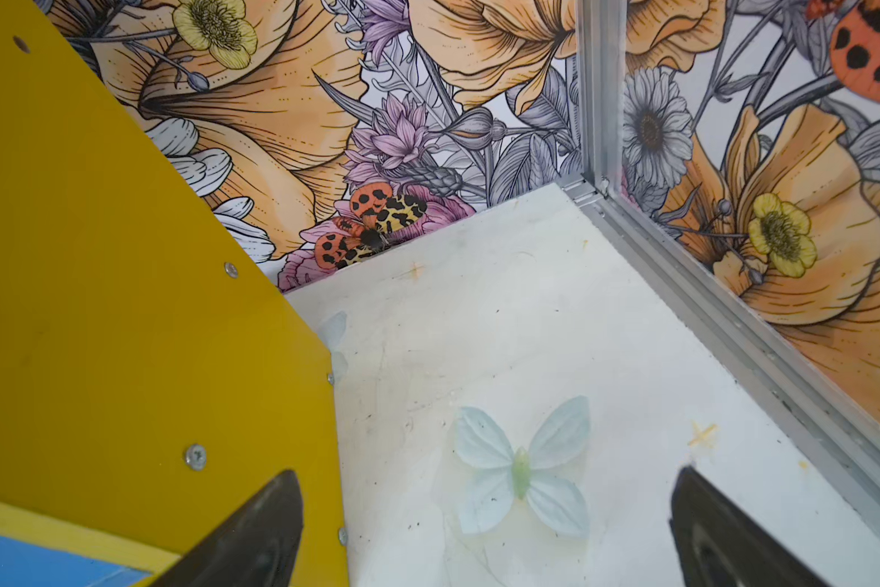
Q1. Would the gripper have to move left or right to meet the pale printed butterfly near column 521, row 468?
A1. I'd say right.

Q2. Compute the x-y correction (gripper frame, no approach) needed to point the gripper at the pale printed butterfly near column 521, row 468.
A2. It's 2.8 cm right and 14.2 cm down.

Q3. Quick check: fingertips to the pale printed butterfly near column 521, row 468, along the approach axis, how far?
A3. Approximately 11.5 cm.

